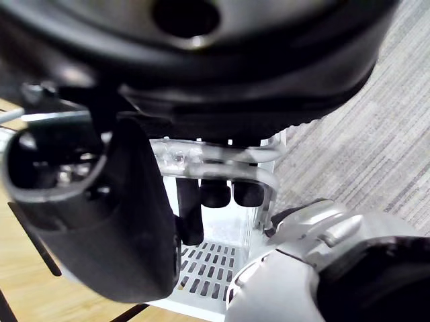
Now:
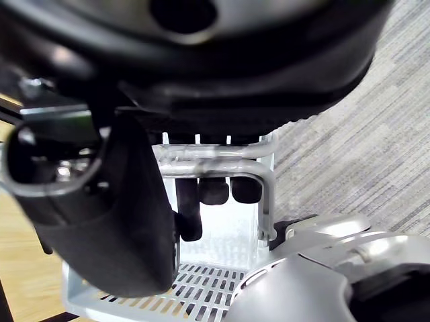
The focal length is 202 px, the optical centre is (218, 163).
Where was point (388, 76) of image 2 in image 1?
hidden
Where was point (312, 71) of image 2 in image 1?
on the gripper
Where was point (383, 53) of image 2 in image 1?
hidden
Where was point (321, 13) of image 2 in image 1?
on the gripper
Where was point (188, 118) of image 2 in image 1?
on the gripper
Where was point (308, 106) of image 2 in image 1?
on the gripper
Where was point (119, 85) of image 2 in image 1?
on the gripper
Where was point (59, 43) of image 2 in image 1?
on the gripper
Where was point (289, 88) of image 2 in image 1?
on the gripper
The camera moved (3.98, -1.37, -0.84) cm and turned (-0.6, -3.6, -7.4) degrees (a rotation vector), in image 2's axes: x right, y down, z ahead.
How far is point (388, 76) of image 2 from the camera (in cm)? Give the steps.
Match in image 1: hidden, so can't triangulate
Estimated depth ≈ 60.0 cm
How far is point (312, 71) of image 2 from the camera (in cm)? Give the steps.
Match in image 1: it moves with the camera, so can't triangulate
Estimated depth ≈ 5.3 cm
